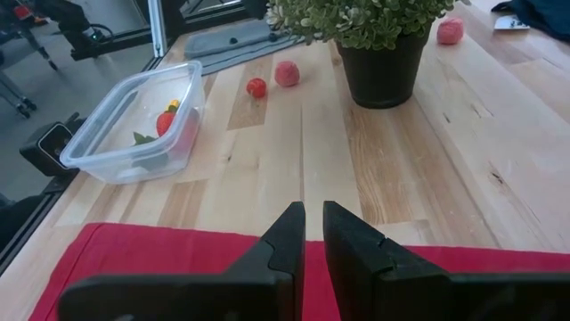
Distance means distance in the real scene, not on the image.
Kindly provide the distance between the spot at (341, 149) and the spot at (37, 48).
Around 4.652 m, point to point.
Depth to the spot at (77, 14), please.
The depth is 0.657 m.
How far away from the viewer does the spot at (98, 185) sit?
That's 0.317 m.
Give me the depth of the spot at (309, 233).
About 0.216 m from the camera.
